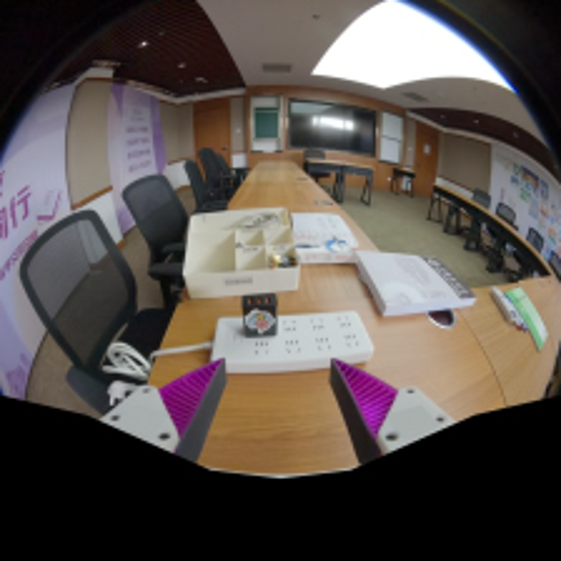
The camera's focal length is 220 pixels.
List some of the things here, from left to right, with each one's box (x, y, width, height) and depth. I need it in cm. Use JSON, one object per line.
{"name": "black mesh office chair", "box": [123, 175, 65, 133], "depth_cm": 98.3}
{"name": "white cardboard box", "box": [183, 208, 118, 90], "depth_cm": 44.5}
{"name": "black mesh office chair", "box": [185, 160, 43, 53], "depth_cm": 150.9}
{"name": "wooden door", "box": [193, 98, 37, 67], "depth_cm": 390.3}
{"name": "black mesh office chair", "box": [198, 148, 37, 52], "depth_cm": 209.1}
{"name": "white power strip", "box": [210, 311, 163, 62], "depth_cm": 28.4}
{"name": "small black box", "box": [243, 293, 35, 45], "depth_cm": 26.7}
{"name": "large black television", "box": [288, 100, 88, 58], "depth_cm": 415.6}
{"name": "white book", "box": [291, 213, 67, 50], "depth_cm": 60.5}
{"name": "black mesh office chair", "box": [303, 148, 28, 35], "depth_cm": 400.6}
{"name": "white book", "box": [356, 250, 120, 66], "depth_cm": 39.7}
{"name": "wooden door", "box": [413, 123, 25, 75], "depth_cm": 424.0}

